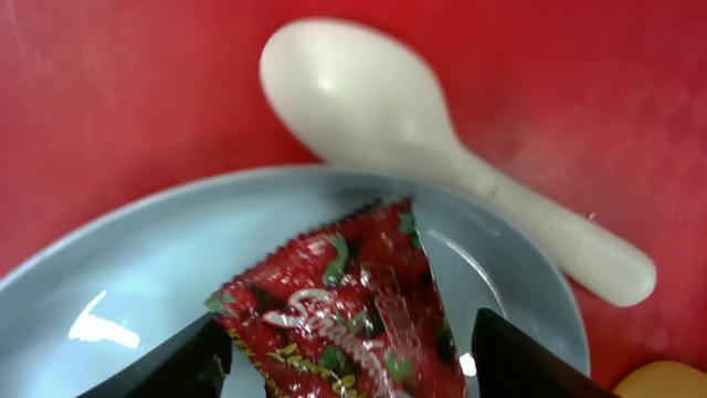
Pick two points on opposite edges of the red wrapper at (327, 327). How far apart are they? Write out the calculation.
Real size ≈ 5.1 cm
Edge pixels: (245, 353), (437, 294)
Size in pixels = √((437 − 245)² + (353 − 294)²) = 201 px
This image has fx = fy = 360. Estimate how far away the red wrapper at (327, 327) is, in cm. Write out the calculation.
Depth = focal length × real size / size in pixels = 360 × 5.1 / 201 = 9.1 cm
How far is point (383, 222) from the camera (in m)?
0.09
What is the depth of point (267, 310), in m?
0.08
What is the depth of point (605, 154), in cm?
12.4
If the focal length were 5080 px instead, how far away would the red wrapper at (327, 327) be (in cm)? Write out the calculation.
Depth = focal length × real size / size in pixels = 5080 × 5.1 / 201 = 128.9 cm
